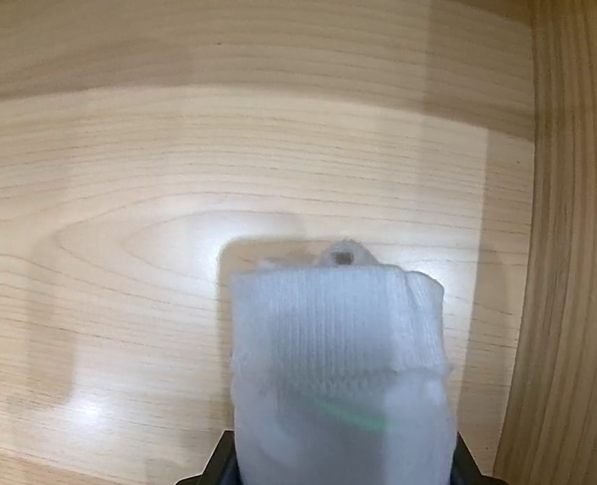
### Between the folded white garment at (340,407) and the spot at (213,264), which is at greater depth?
The spot at (213,264).

